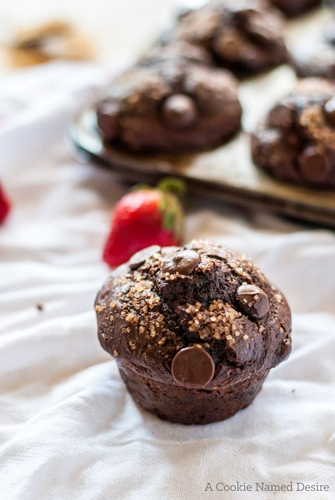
camera range to the chocolate muffin seen at column 192, row 330: 27.8 cm
the strawberry seen at column 144, row 220 z-depth: 37.7 cm
measured depth of the chocolate chip seen at column 192, row 367: 27.3 cm
